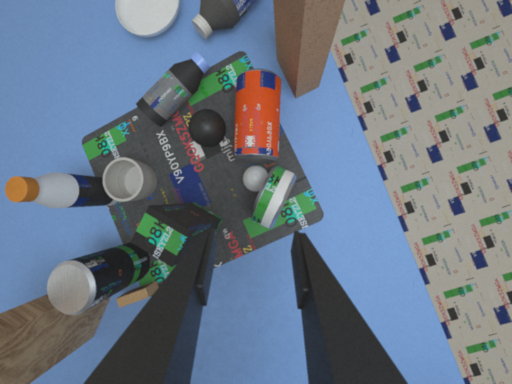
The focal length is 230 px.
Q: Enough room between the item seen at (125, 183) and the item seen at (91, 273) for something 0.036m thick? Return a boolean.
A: true
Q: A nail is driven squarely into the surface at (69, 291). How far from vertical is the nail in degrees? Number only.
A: 0
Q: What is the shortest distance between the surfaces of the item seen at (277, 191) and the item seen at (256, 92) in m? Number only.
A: 0.009
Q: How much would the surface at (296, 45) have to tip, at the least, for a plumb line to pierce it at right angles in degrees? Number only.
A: 90
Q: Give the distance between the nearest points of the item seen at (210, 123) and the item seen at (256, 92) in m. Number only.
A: 0.016
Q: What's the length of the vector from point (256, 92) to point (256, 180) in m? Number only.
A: 0.118
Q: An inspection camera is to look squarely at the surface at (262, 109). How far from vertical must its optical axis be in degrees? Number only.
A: 18
